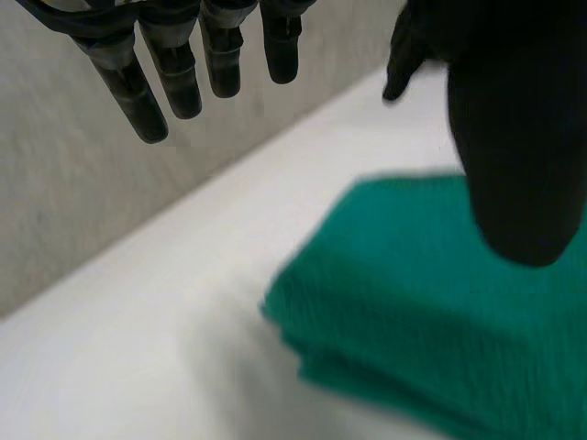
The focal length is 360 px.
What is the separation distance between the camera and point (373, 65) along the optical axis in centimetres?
85.8

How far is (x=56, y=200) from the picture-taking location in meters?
0.550

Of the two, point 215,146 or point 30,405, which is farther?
point 215,146

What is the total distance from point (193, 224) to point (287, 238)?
0.685 ft

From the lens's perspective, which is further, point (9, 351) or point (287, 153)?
point (287, 153)

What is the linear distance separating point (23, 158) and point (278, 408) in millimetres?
520

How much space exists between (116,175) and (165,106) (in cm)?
14.3

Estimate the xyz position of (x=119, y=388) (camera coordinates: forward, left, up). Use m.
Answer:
(0.301, 0.147, -0.139)

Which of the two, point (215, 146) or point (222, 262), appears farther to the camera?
point (215, 146)

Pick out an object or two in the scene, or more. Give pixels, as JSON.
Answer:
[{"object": "green cloth", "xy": [431, 313]}]

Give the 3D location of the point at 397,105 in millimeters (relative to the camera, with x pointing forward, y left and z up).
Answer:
(566, -162, 185)

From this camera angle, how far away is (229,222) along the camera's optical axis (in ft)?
1.531

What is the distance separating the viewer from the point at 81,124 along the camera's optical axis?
0.550 meters

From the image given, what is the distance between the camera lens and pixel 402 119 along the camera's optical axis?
1.656ft

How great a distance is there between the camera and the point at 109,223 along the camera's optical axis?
597 millimetres

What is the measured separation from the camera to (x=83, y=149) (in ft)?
1.831

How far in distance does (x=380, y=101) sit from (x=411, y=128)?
0.618 ft

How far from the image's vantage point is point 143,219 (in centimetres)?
62.6
